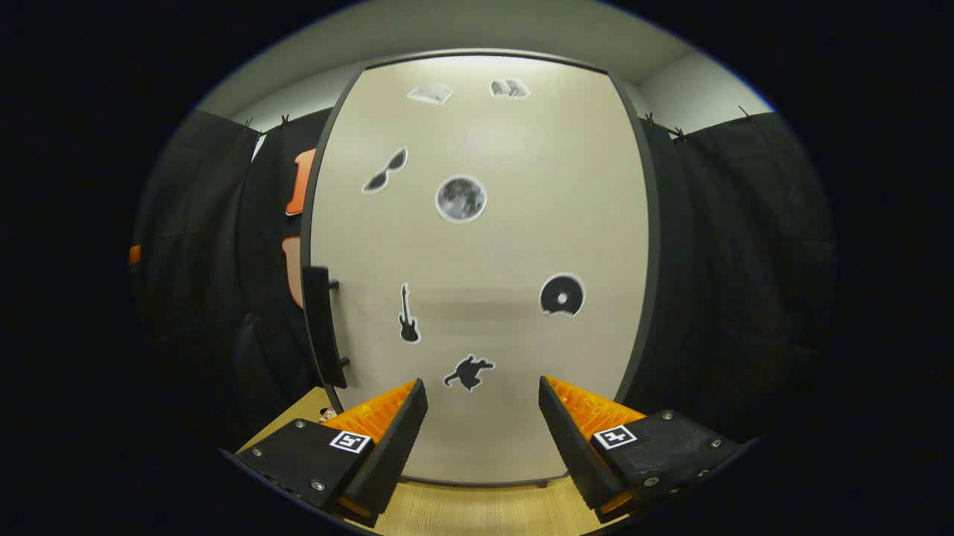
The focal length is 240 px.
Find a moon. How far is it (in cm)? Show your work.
Pixel: (460, 199)
Endpoints: (435, 204), (487, 194)
Size in the image = √((487 − 435)² + (204 − 194)²) = 53 px
True size ≈ 5.1 cm
Distance = focal length × true size / size in the image = 240 × 5.1 / 53 = 23.1 cm
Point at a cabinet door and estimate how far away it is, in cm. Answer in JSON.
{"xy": [484, 268], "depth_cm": 22.5}
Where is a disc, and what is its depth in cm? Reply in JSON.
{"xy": [561, 295], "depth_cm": 22.8}
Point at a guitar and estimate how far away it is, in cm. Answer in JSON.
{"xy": [406, 316], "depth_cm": 23.1}
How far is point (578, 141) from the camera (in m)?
0.209
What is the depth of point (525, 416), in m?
0.248
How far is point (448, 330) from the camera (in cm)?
23.2
